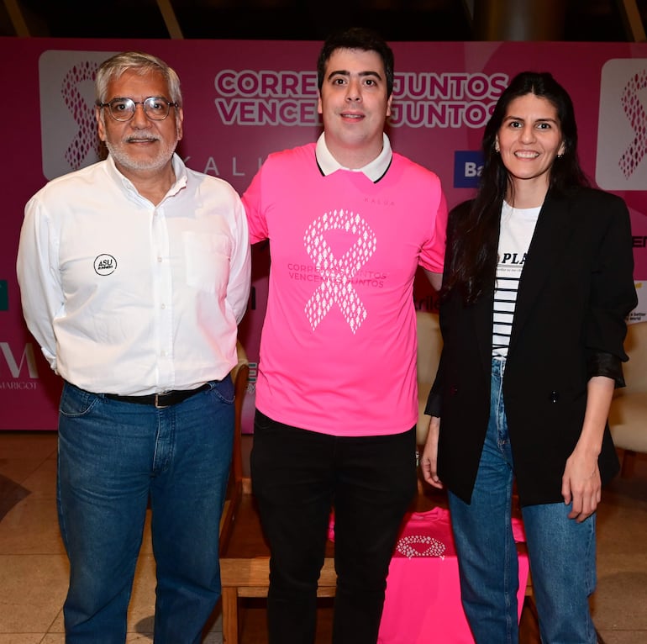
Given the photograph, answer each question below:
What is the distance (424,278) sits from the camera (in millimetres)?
4801

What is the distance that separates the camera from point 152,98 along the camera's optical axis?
194cm

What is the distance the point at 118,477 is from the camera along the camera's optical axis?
1.95 m

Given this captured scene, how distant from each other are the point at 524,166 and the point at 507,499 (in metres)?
0.91

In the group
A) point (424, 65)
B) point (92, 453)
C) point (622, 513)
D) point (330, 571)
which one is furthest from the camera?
point (424, 65)

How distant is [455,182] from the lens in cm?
473

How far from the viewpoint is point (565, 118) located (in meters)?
1.89

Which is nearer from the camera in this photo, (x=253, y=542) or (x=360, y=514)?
(x=360, y=514)

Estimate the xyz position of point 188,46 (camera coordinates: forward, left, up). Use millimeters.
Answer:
(4504, 852, 1738)

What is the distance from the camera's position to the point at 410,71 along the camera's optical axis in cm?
457

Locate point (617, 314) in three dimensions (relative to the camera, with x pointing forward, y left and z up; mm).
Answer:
(1827, -752, 20)

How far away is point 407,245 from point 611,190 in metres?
3.24

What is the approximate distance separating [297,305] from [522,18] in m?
3.92

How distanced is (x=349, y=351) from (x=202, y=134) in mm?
3074

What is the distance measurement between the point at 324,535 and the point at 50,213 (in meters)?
1.20

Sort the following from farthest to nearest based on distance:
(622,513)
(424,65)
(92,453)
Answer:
(424,65)
(622,513)
(92,453)

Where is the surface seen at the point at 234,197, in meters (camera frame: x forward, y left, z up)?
(2.17, 0.27, 0.38)

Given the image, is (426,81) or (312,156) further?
(426,81)

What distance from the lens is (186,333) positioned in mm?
1966

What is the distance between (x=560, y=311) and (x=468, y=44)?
3226mm

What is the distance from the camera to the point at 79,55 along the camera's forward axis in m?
4.47

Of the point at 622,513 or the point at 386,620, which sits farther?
the point at 622,513

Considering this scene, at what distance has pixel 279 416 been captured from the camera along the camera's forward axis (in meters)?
2.04
